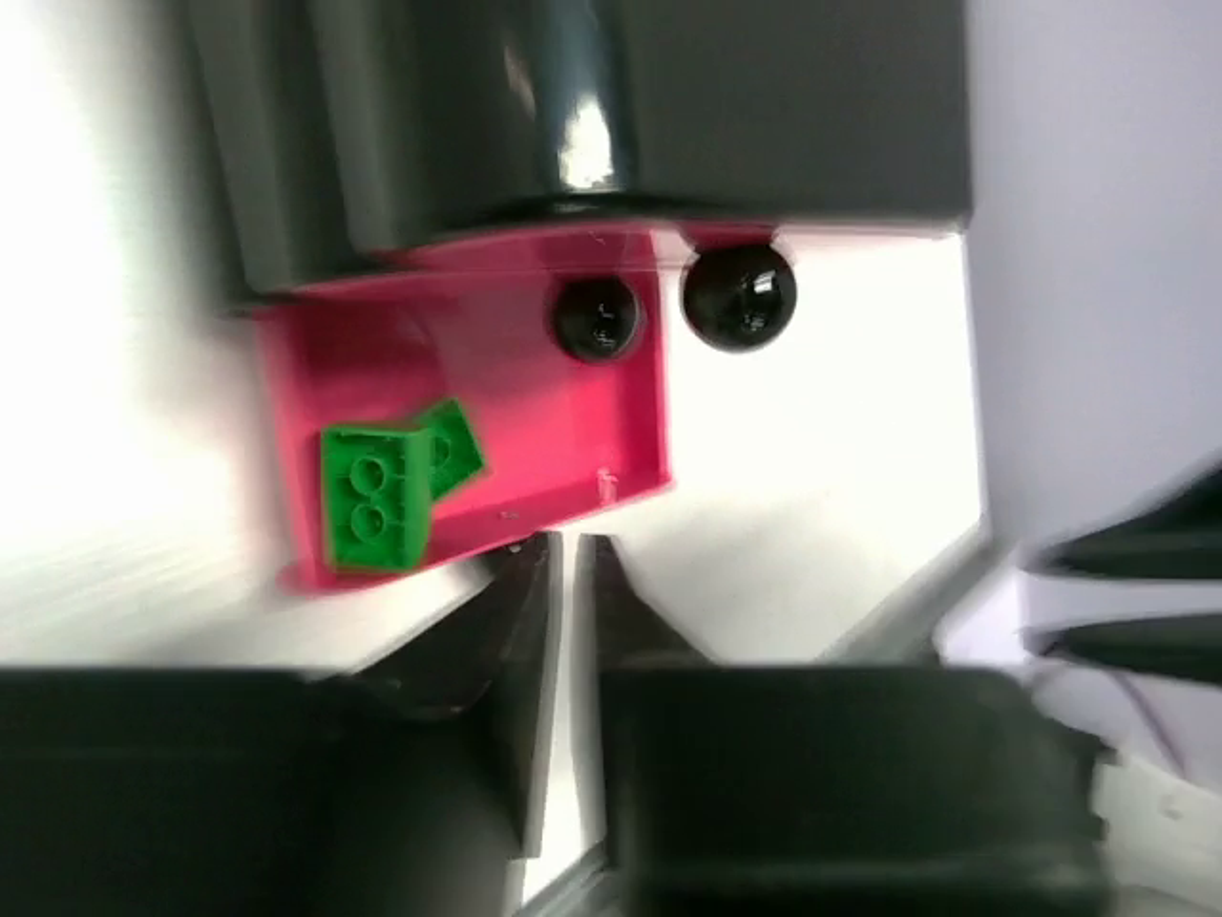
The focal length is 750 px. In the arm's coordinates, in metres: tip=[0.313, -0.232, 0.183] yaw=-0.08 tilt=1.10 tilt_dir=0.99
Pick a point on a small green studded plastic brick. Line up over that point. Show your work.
Small green studded plastic brick: pixel (375, 469)
Spot straight below the gripper: (311, 520)
Offset right in the image ≈ 0.020 m
Offset up in the image ≈ 0.017 m
Image right, in the arm's axes = (cos(yaw), sin(yaw)) = (cos(-0.08), sin(-0.08)) = (0.997, -0.080)
Image up, in the arm's axes = (-sin(yaw), cos(yaw)) = (0.080, 0.997)
Move = offset right × image right + offset up × image up = 0.020 × (0.997, -0.080) + 0.017 × (0.080, 0.997) = (0.021, 0.015) m
Target = tip + move = (0.313, -0.232) + (0.021, 0.015) = (0.334, -0.217) m
Length of the move = √(0.021² + 0.015²) = 0.026 m
Lined up to begin with (within 0.02 m)? 0.026 ≥ 0.02, so no
